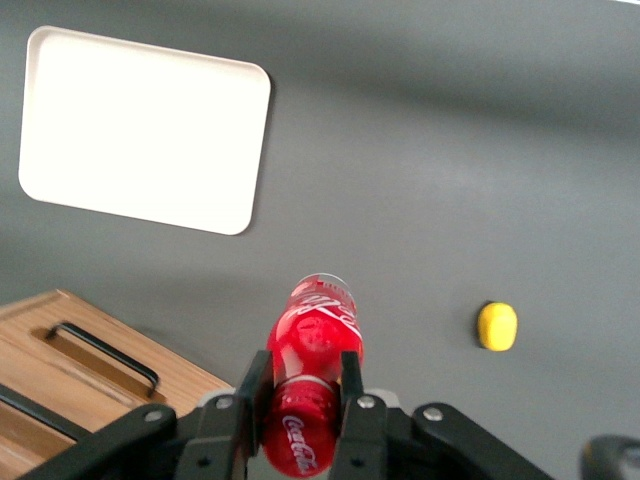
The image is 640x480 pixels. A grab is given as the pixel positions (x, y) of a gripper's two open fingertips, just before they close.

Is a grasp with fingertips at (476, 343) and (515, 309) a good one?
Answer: Yes

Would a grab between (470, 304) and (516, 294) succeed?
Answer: No

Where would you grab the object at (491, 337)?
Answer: [[476, 341], [512, 305]]

